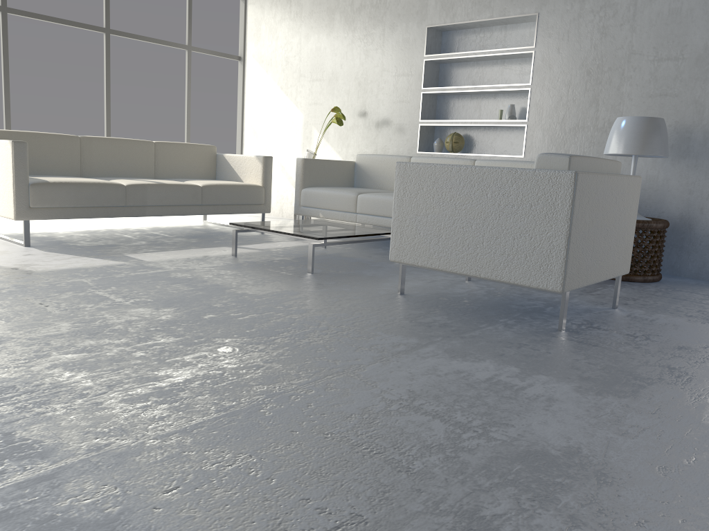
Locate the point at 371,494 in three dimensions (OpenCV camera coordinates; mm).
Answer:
(30, 406, 1086)

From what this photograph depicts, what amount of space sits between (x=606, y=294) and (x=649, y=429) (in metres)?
1.74

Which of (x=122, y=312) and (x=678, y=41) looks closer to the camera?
(x=122, y=312)

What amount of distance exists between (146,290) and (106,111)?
4414 millimetres

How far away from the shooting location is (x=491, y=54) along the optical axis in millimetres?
4484

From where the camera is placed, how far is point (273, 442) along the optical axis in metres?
1.26

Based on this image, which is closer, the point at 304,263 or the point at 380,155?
the point at 304,263

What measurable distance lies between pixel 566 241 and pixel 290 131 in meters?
4.18

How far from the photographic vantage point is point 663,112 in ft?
12.4

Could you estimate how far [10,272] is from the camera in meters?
2.77

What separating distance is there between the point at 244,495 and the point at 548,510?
0.53m

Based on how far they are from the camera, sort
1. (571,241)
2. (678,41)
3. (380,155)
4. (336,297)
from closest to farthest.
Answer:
(571,241) < (336,297) < (678,41) < (380,155)

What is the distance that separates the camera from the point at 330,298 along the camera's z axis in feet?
8.62

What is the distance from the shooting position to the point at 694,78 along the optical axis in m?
3.65

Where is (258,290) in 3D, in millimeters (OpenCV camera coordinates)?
(-421, 111, 2694)

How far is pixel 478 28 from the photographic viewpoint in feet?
15.7

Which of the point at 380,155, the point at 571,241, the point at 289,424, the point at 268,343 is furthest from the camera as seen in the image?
the point at 380,155

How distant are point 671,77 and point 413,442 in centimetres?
339

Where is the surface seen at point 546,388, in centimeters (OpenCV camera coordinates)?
(53, 34, 168)

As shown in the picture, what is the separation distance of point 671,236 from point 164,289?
3.03 m

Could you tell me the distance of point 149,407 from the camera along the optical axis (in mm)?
1400

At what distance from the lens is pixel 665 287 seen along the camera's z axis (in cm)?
339

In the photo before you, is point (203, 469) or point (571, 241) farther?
point (571, 241)
